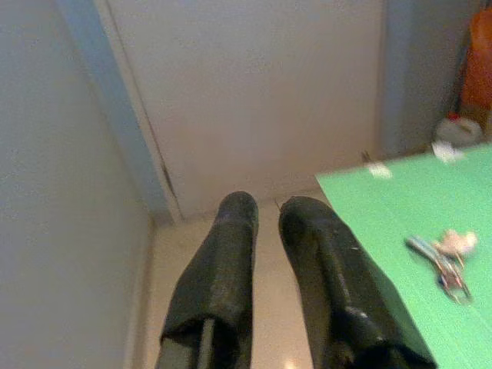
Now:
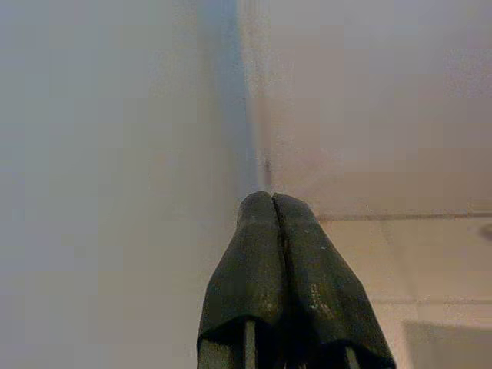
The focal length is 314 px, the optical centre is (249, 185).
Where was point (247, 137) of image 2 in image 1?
[140, 147]
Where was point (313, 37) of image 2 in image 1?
[178, 55]
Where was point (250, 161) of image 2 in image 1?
[148, 169]
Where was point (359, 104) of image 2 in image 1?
[229, 106]
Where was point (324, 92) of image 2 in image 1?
[198, 100]
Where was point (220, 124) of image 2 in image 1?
[111, 138]
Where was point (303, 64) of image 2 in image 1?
[175, 78]
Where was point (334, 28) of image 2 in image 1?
[193, 47]
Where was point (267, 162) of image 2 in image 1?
[163, 167]
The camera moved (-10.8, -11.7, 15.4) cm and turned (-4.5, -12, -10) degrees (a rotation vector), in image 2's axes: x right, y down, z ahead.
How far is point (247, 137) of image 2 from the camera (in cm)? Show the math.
In image 1: (140, 147)
Lens distortion: small
Without the rotation = (140, 147) rotated by (4.5, 12, 10) degrees = (218, 112)
Parallax in x = 218 - 247 = -29 px
Pixels from centre = 218 - 249 = -31 px
Depth = (focal length * move right - pixels from centre * move ahead) / parallax = (314 * (-10.8) - (-31) * 15.4) / (-29) = (-3391.2 - (-477.4)) / (-29) = -2913.8 / (-29) = 100.5 cm
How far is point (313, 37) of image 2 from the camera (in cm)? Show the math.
In image 1: (178, 55)
Lens distortion: small
Without the rotation = (178, 55) rotated by (4.5, 12, 10) degrees = (269, 23)
Parallax in x = 269 - 313 = -44 px
Pixels from centre = 269 - 249 = 20 px
Depth = (focal length * move right - pixels from centre * move ahead) / parallax = (314 * (-10.8) - 20 * 15.4) / (-44) = (-3391.2 - 308) / (-44) = -3699.2 / (-44) = 84.1 cm
